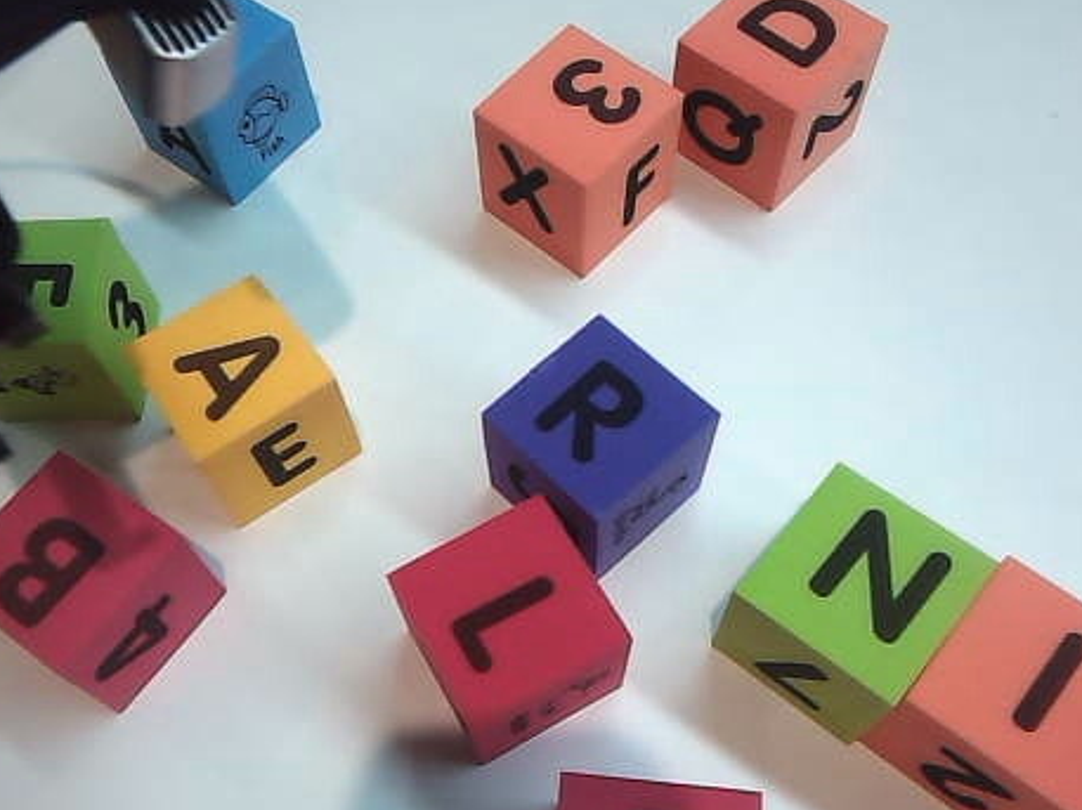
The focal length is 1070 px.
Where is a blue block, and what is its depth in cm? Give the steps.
Pixel: (603, 433)
Endpoints: (549, 499), (660, 367)
Span in pixels = sqrt((660 - 549)^2 + (499 - 367)^2) = 172 px
Real span ≈ 5.2 cm
Distance from the camera = focal length * real span / span in pixels = 1070 * 5.2 / 172 = 32.3 cm
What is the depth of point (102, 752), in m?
0.339
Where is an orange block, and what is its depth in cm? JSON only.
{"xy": [776, 64], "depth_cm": 36.3}
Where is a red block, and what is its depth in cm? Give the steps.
Pixel: (83, 575)
Endpoints: (3, 510), (173, 649)
Span in pixels = sqrt((173 - 3)^2 + (649 - 510)^2) = 220 px
Real span ≈ 6.6 cm
Distance from the camera = focal length * real span / span in pixels = 1070 * 6.6 / 220 = 32.1 cm
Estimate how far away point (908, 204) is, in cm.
39.7
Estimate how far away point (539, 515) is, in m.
0.305
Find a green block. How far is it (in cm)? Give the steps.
Pixel: (839, 615)
Endpoints: (782, 693), (916, 510)
Span in pixels = sqrt((916 - 782)^2 + (693 - 510)^2) = 227 px
Real span ≈ 6.6 cm
Distance from the camera = focal length * real span / span in pixels = 1070 * 6.6 / 227 = 31.1 cm
